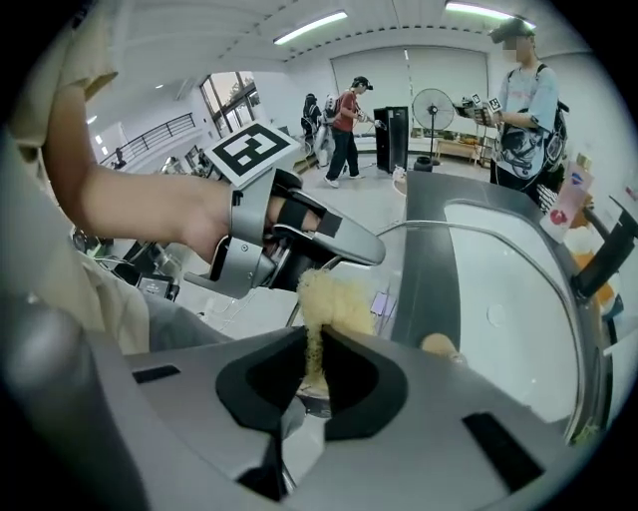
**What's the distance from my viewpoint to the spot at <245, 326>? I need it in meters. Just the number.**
1.024

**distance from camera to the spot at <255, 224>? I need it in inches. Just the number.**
3.9

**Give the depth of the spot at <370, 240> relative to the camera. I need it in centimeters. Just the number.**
13.0

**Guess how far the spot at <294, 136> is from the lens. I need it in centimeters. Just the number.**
363.5

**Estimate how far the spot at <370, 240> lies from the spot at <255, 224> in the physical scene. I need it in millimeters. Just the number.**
95

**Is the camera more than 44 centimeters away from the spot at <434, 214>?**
no

